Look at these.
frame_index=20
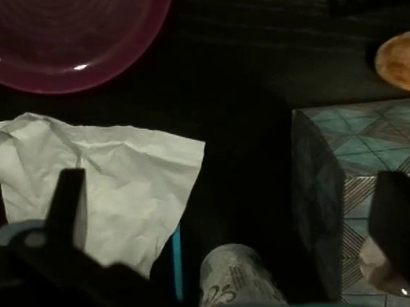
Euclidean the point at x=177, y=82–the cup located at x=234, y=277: 162 millimetres.
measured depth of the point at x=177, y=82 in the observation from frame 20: 428 millimetres.
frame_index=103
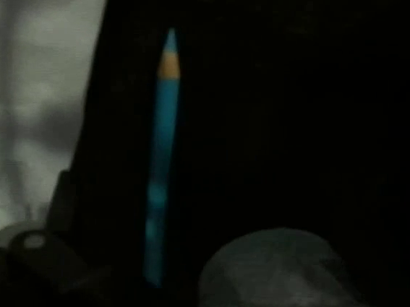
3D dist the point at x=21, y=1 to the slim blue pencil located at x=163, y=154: 69 millimetres.
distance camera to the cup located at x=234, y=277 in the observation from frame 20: 435 millimetres.
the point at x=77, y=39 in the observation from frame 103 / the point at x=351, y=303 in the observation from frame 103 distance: 119 millimetres.
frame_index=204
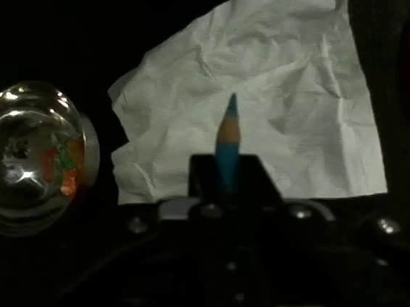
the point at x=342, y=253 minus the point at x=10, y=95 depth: -292 millimetres.
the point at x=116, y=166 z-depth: 421 millimetres.
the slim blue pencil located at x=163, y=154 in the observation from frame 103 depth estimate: 179 millimetres.
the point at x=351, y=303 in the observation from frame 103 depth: 180 millimetres.
